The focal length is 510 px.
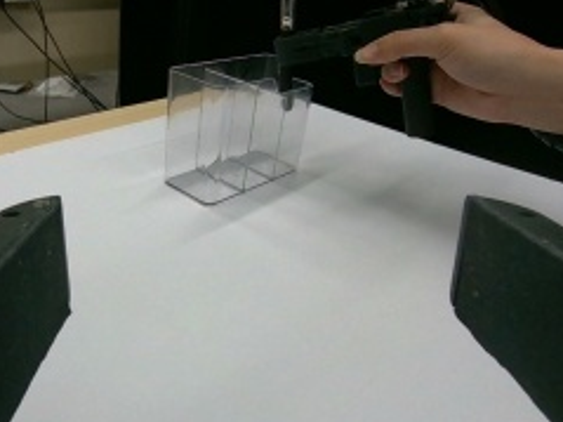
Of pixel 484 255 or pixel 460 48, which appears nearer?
pixel 484 255

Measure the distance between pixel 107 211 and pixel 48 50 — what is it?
1514 mm

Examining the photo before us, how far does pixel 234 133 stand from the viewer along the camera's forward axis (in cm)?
40.6

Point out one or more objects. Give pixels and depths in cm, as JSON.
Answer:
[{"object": "organizer", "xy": [234, 123], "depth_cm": 40.0}]

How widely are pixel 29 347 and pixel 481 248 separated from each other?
8.0 centimetres

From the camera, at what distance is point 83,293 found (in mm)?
306

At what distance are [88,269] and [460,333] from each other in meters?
0.242

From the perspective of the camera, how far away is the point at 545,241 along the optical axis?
0.280 ft

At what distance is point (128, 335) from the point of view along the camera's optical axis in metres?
0.283

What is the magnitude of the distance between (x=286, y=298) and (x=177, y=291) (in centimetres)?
7.0

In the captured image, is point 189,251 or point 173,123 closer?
point 189,251

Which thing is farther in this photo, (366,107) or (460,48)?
(366,107)

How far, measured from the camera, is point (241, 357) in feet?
0.937

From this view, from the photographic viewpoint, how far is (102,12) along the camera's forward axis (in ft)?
5.680

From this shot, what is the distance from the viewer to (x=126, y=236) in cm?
36.7

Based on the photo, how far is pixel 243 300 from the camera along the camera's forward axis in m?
0.328

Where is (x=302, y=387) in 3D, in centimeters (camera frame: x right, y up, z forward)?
(1.0, -9.3, 27.6)

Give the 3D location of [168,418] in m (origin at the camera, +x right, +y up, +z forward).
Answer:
(-0.054, -0.099, 0.243)
